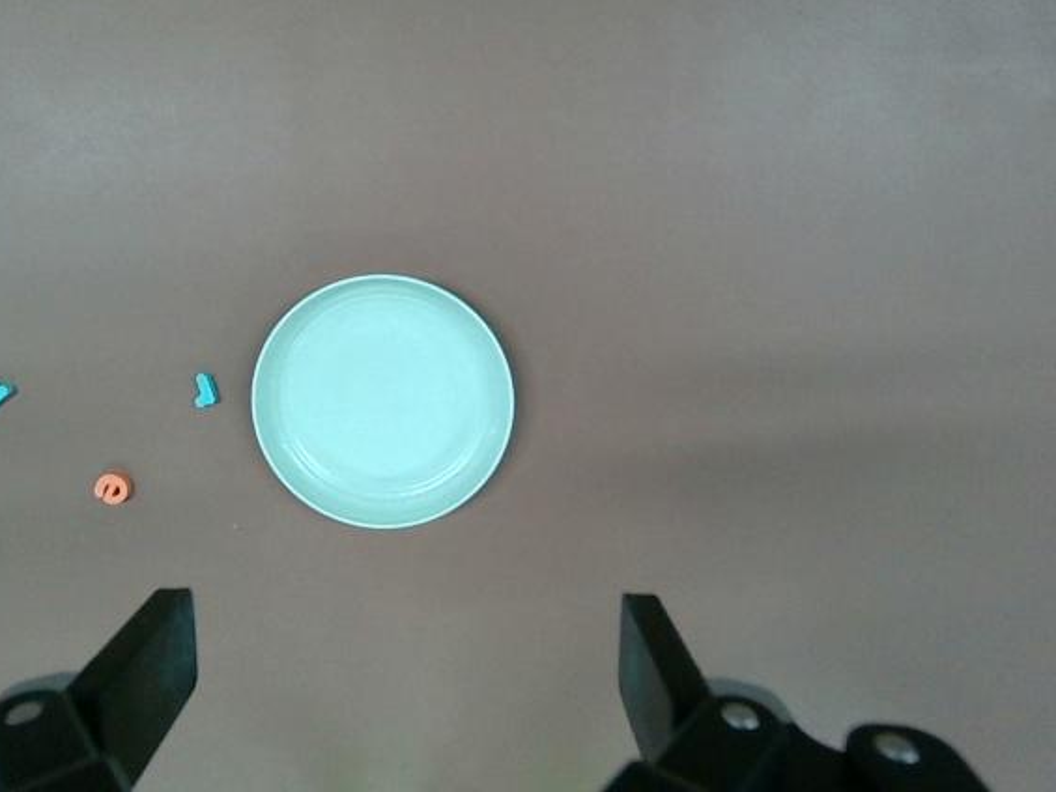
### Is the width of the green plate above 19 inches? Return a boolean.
false

